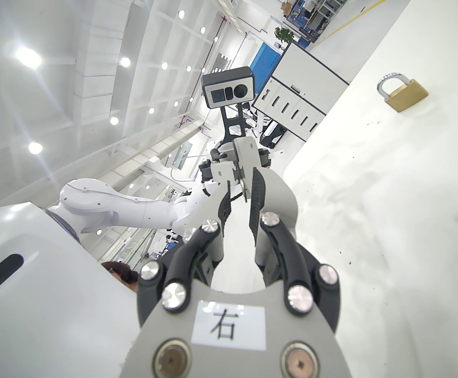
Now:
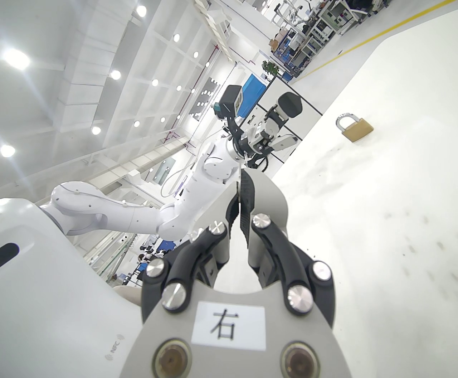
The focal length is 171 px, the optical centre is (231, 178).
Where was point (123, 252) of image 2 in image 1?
[152, 233]
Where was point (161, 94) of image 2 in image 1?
[172, 77]
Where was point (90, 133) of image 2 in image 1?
[109, 124]
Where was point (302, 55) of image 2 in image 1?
[319, 16]
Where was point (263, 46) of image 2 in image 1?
[275, 11]
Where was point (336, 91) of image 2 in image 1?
[363, 54]
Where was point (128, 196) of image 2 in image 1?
[152, 181]
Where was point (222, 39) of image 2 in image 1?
[229, 9]
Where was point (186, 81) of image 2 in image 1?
[196, 60]
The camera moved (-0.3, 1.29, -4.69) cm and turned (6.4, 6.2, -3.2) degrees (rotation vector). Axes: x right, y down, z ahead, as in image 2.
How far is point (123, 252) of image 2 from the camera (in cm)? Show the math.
Same point in image 1: (152, 233)
Lens distortion: too large to triangulate
Depth by eye ≈ 471.8 cm
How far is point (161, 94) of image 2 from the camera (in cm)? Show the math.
Same point in image 1: (172, 77)
Lens distortion: small
Without the rotation = (172, 77) rotated by (-6.4, -6.2, 3.2) degrees = (160, 94)
Parallax in x = 160 - 161 = -1 px, too small to triangulate
Depth by eye ≈ 494.3 cm
